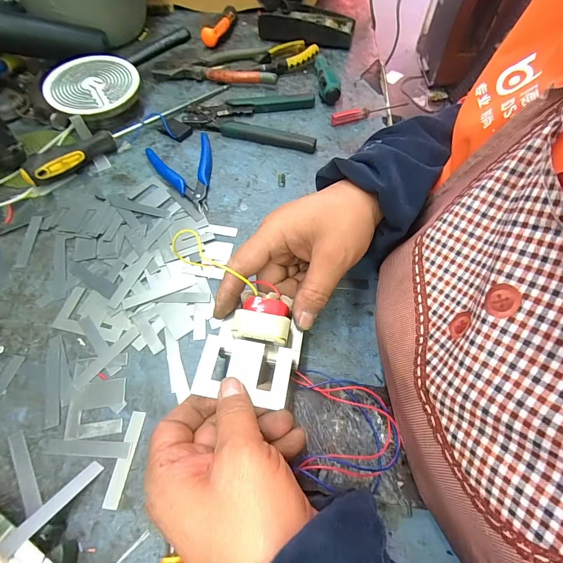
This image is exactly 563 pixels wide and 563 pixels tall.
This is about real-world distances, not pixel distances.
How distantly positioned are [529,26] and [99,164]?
1.452ft

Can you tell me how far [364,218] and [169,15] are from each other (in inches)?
26.10

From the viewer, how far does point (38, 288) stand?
12.92 inches

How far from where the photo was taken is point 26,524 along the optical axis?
0.21 m

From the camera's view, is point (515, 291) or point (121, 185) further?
point (121, 185)

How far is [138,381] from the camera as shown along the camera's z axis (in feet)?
0.93

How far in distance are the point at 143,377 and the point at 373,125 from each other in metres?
0.43

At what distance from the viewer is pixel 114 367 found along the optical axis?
28.8 cm

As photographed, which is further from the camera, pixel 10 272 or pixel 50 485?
pixel 10 272

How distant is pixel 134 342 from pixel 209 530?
18.9 centimetres

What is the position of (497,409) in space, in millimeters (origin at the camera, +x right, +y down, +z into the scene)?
(99, 59, 151)

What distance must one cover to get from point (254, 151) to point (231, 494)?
1.279 feet

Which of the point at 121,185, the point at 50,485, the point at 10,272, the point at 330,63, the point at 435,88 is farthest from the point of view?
the point at 435,88

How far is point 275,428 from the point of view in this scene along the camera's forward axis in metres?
0.22

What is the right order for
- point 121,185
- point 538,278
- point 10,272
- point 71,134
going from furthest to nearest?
1. point 71,134
2. point 121,185
3. point 10,272
4. point 538,278

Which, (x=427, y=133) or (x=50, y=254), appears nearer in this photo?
(x=427, y=133)

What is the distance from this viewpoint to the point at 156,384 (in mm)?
283

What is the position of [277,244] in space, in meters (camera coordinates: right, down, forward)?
(-0.003, -0.028, 0.251)

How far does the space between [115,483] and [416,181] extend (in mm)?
327

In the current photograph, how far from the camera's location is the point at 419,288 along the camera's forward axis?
0.22 metres

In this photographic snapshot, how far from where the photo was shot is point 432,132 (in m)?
0.29

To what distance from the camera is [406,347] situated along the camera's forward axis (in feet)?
0.71

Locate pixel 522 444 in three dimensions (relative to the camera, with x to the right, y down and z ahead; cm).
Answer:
(10.5, 7.1, 14.3)
